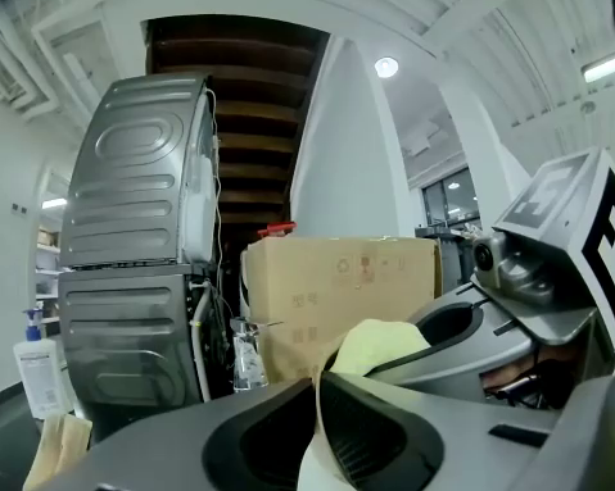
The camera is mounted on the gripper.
How far does the spot at (158, 217) lie from the point of view of this shot (inches)? Reply in plain English.
The estimated depth of the spot at (158, 217) from the camera is 20.8 inches.
Out of the spot at (389, 232) and the spot at (453, 204), which one is the farther away? Reply in plain English.
In terms of distance to the camera, between the spot at (389, 232) and the spot at (453, 204) the larger belongs to the spot at (453, 204).
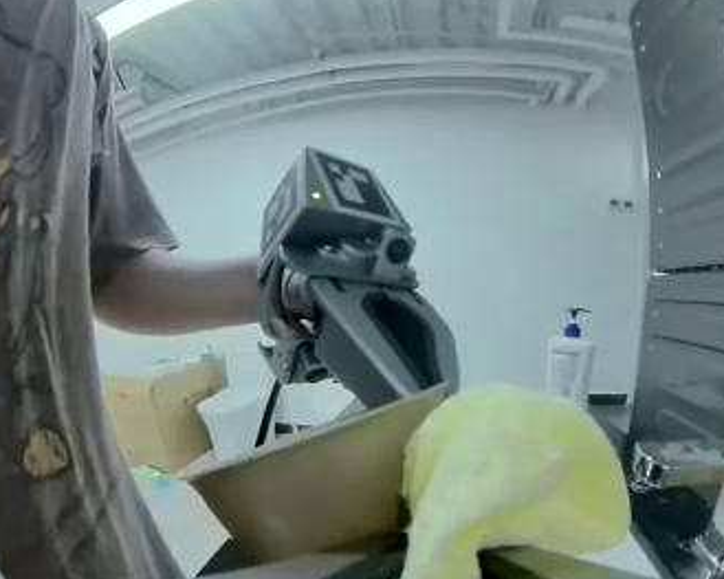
How far does the cloth at (487, 470) lie from the point of view of this shot (inches)? Reply in plain English.
The estimated depth of the cloth at (487, 470) from the camera is 3.1 inches.
Out of the spot at (155, 492) and the spot at (337, 172), which one is the farther away? Reply in plain English.
In terms of distance to the camera, between the spot at (155, 492) and the spot at (337, 172) the larger belongs to the spot at (155, 492).
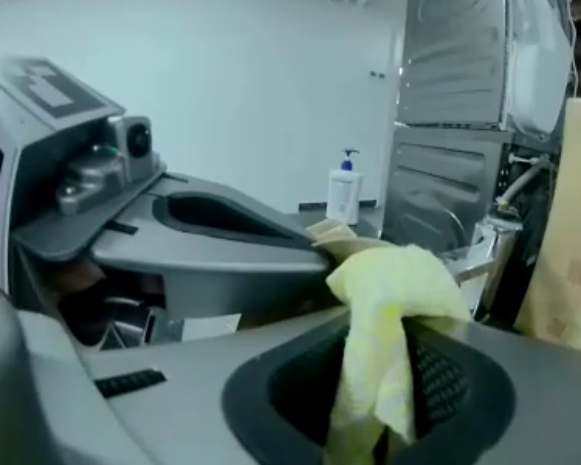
How far does the spot at (217, 166) lie from the point of view of this shot (inches)? Reply in plain English.
The estimated depth of the spot at (217, 166) from the camera is 83.4 inches.
Out of the spot at (552, 120) and the spot at (233, 158), which one is the farther away? Reply in plain English.
In terms of distance to the camera, between the spot at (552, 120) and the spot at (233, 158) the larger belongs to the spot at (233, 158).
